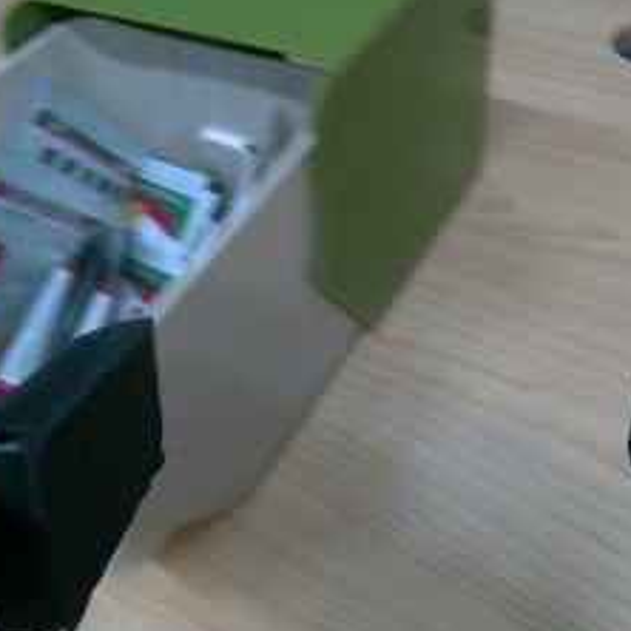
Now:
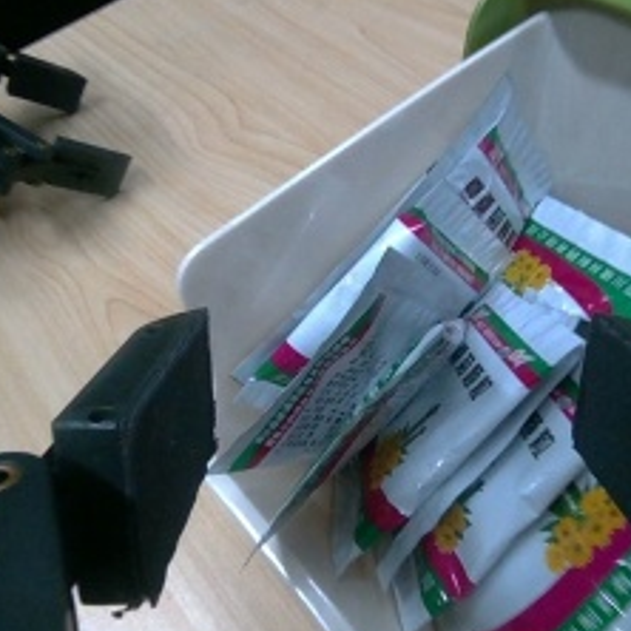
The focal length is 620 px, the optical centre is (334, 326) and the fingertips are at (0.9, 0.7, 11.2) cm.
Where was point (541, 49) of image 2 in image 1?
[73, 49]
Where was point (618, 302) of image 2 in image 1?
[177, 215]
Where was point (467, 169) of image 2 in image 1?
[34, 141]
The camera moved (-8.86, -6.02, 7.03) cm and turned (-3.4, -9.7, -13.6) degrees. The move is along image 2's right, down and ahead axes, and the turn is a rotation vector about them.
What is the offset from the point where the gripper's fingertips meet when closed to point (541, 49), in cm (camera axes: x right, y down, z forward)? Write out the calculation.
In image 1: (73, 49)
Lens distortion: small
With the camera's turn undone = (73, 49) rotated by (3.4, 9.7, 13.6) degrees = (256, -23)
Disparity in x = 256 − 541 = -285 px
Pixels from centre = 256 − 334 = -78 px
Depth = (focal length × move right − pixels from centre × move ahead) ÷ disparity = (620 × (-8.86) − (-78) × 7.03) ÷ (-285) = (-5493.2 − (-548.34)) ÷ (-285) = -4944.86 ÷ (-285) = 17.4 cm
Right of the camera = (x − centre x) × depth ÷ focal length = (541 − 334) × 17.4 ÷ 620 = 5.8 cm
Down from the camera = (y − centre y) × depth ÷ focal length = (49 − 326) × 17.4 ÷ 620 = -7.8 cm
Offset = (right, down, depth) − fingertips = (5.8, -7.8, 17.4) − (0.9, 0.7, 11.2) = (4.9, -8.5, 6.2) cm
Would closing now pinch that exact spot? no
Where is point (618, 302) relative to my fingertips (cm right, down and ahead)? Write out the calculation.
In image 1: (177, 215)
Lens distortion: small
With the camera's turn undone = (177, 215) rotated by (3.4, 9.7, 13.6) degrees = (317, 159)
Disparity in x = 317 − 618 = -301 px
Pixels from centre = 317 − 334 = -17 px
Depth = (focal length × move right − pixels from centre × move ahead) ÷ disparity = (620 × (-8.86) − (-17) × 7.03) ÷ (-301) = (-5493.2 − (-119.51)) ÷ (-301) = -5373.69 ÷ (-301) = 17.9 cm
Right of the camera = (x − centre x) × depth ÷ focal length = (618 − 334) × 17.9 ÷ 620 = 8.2 cm
Down from the camera = (y − centre y) × depth ÷ focal length = (302 − 326) × 17.9 ÷ 620 = -0.7 cm
Offset = (right, down, depth) − fingertips = (8.2, -0.7, 17.9) − (0.9, 0.7, 11.2) = (7.3, -1.4, 6.7) cm
Would closing now pinch that exact spot? no
